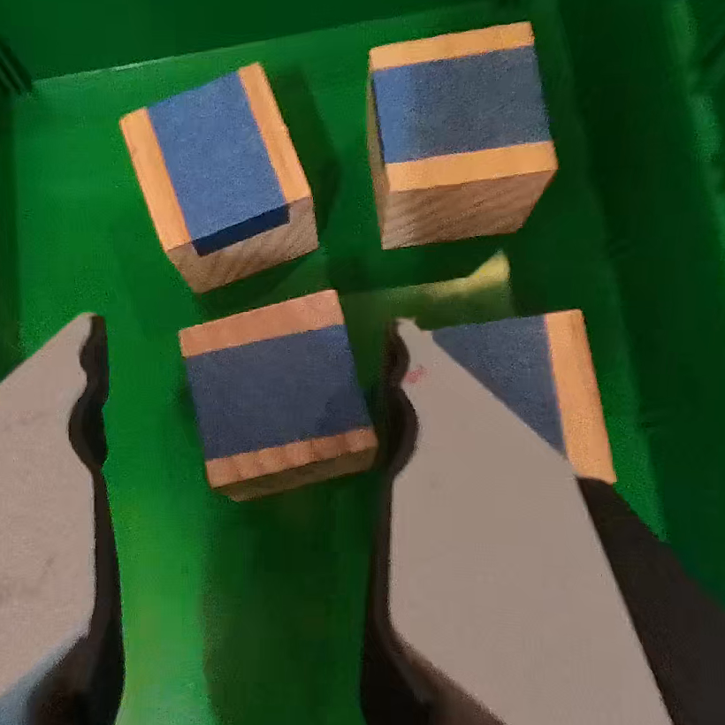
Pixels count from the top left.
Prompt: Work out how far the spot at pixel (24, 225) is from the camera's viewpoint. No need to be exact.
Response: approx. 21 cm

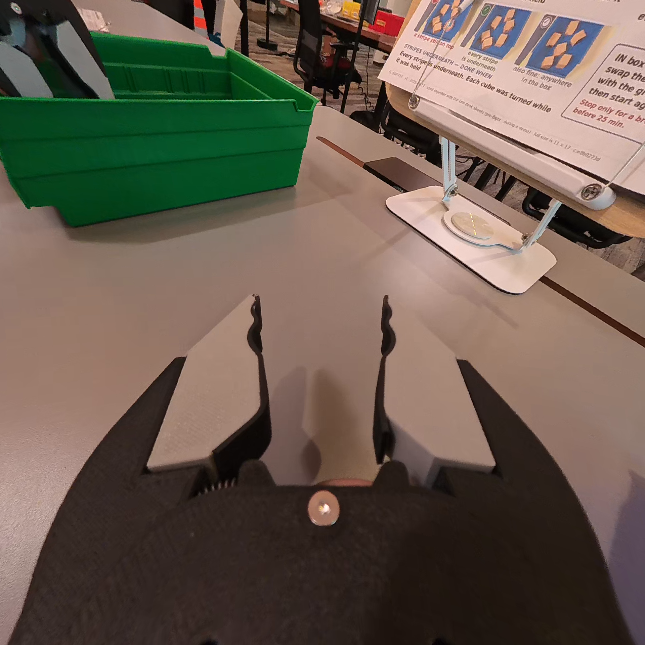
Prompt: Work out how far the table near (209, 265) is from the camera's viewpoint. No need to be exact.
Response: approx. 26 cm

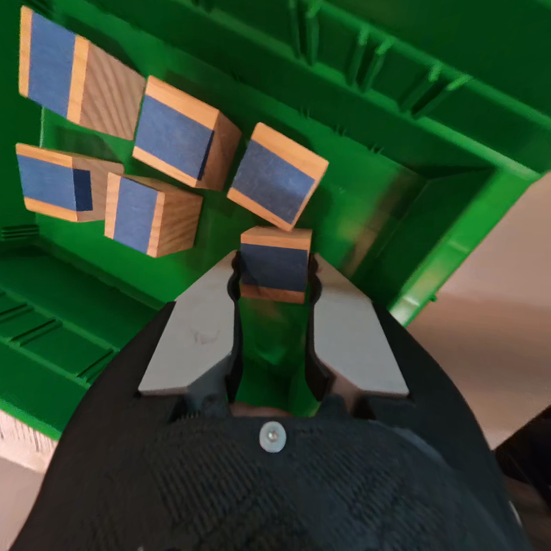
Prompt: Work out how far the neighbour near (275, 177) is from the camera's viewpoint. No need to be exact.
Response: approx. 12 cm

